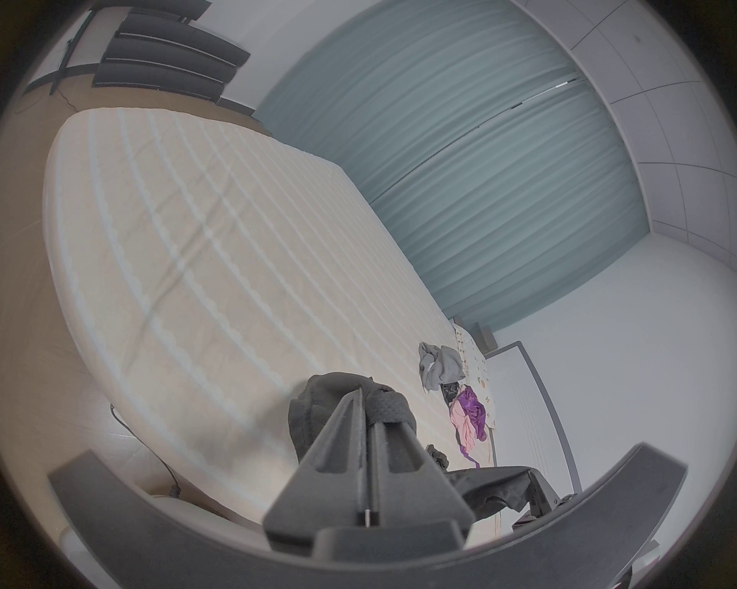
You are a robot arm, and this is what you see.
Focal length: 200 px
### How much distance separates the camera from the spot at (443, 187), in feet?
4.6 feet.

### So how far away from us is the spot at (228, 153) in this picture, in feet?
1.3 feet.

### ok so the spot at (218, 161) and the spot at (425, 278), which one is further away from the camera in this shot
The spot at (425, 278).

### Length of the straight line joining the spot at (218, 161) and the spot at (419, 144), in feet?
4.9 feet.

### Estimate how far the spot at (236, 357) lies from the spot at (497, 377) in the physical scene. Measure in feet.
5.5 feet.

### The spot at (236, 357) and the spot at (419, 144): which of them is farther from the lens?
The spot at (419, 144).

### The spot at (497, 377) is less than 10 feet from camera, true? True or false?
True.

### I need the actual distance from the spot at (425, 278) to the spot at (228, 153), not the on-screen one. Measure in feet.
5.4 feet.

